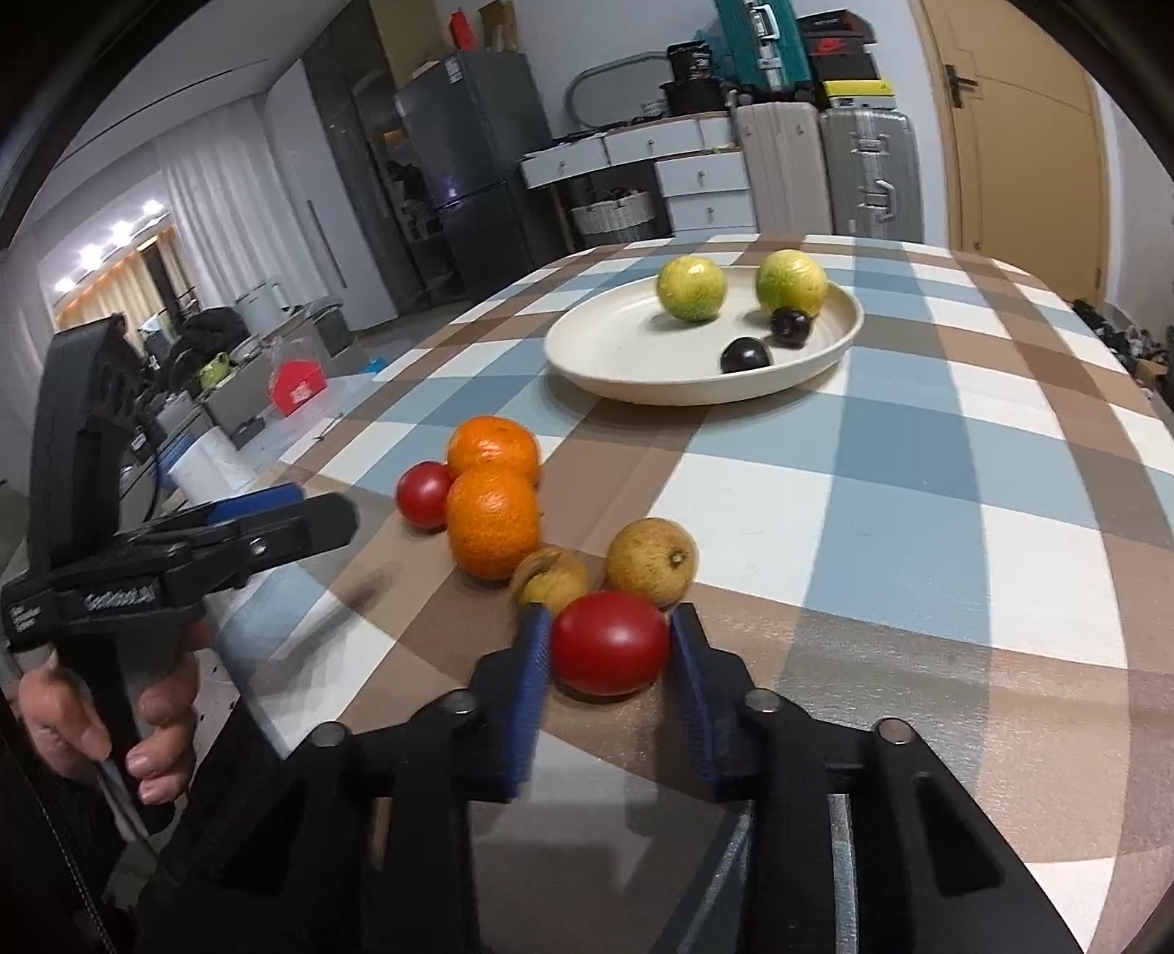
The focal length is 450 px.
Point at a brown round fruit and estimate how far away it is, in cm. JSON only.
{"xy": [650, 555], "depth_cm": 12.7}
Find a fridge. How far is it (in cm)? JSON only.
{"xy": [458, 137], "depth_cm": 150.1}
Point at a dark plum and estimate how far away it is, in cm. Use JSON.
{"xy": [743, 352], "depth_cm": 20.5}
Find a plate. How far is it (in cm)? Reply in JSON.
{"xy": [617, 343], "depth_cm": 29.5}
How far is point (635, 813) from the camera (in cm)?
9.6
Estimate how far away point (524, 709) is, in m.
0.084
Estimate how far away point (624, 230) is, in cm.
163.7
